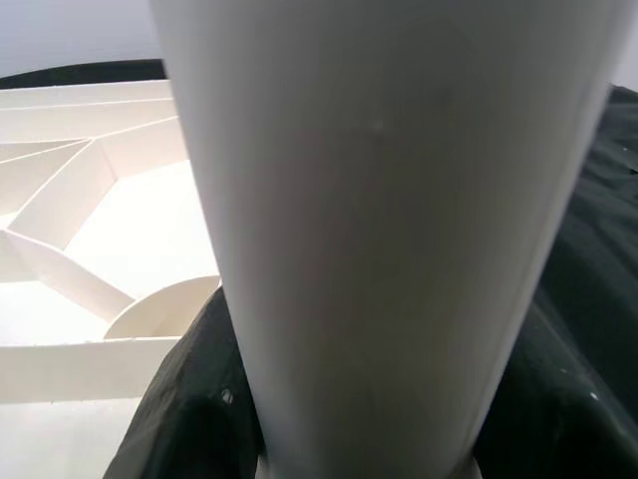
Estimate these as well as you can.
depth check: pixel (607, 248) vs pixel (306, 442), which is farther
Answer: pixel (607, 248)
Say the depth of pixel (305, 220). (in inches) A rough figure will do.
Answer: approximately 2 in
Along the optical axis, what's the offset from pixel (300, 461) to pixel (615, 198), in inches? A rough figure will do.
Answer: approximately 6 in
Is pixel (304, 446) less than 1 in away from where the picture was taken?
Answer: no
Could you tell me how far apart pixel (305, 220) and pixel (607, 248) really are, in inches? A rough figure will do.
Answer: approximately 8 in
